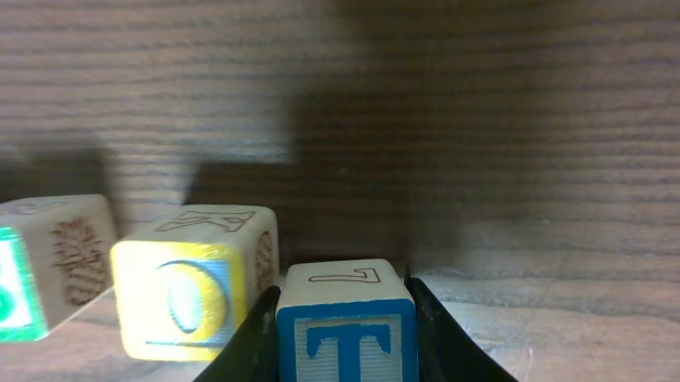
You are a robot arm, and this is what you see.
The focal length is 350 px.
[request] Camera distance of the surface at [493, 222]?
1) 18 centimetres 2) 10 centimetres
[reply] 2) 10 centimetres
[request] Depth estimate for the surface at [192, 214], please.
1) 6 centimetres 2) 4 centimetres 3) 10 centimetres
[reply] 3) 10 centimetres
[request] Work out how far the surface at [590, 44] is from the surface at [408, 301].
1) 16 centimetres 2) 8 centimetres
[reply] 2) 8 centimetres
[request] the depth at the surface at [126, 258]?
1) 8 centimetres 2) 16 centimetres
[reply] 1) 8 centimetres
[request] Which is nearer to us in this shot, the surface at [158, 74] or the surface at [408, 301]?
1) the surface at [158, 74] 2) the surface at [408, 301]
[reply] 2) the surface at [408, 301]
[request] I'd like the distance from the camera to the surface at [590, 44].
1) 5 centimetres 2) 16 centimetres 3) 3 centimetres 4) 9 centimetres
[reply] 4) 9 centimetres
